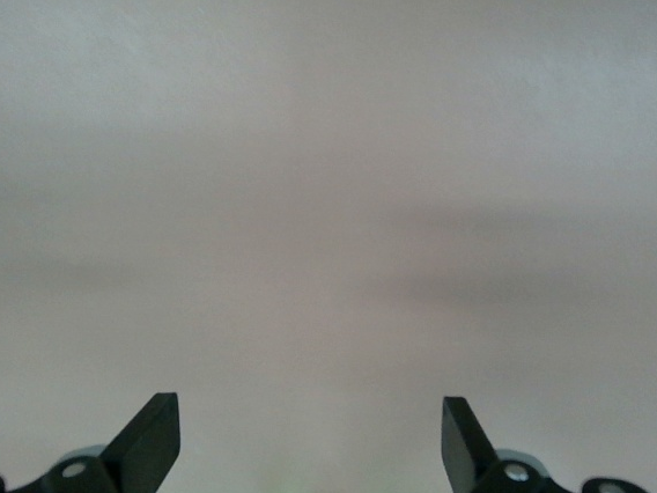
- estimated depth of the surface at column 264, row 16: 50.3 cm
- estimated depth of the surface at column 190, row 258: 58.3 cm
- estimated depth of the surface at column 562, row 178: 56.1 cm
